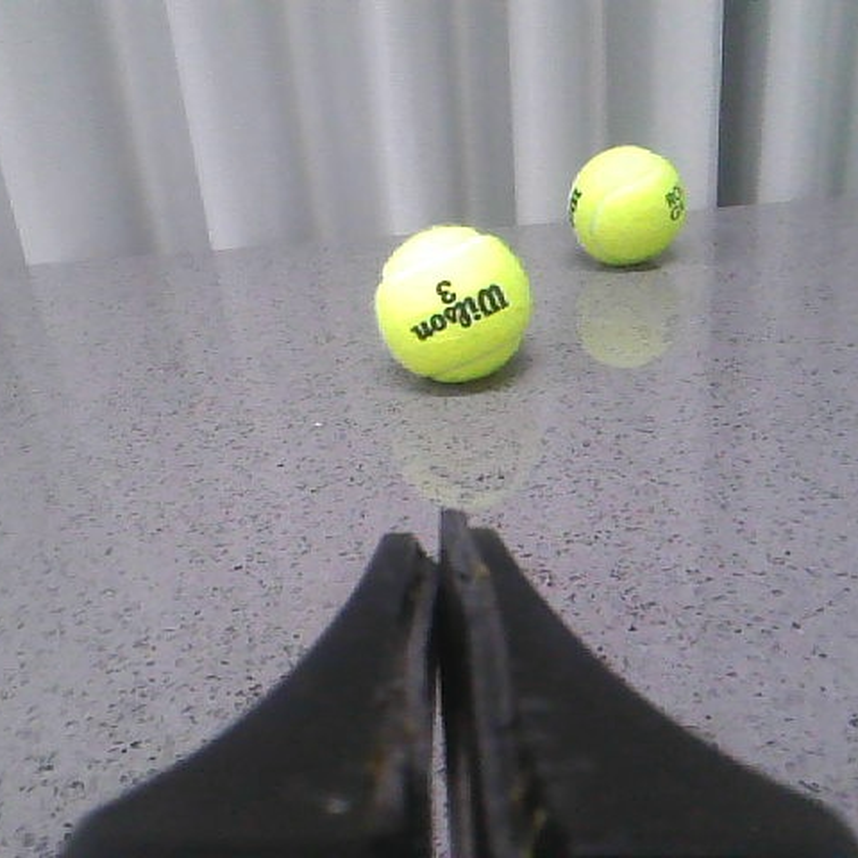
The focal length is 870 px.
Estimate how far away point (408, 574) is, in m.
0.103
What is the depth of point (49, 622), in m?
0.262
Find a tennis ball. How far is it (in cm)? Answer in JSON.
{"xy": [454, 295], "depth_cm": 36.0}
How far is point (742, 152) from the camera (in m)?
0.650
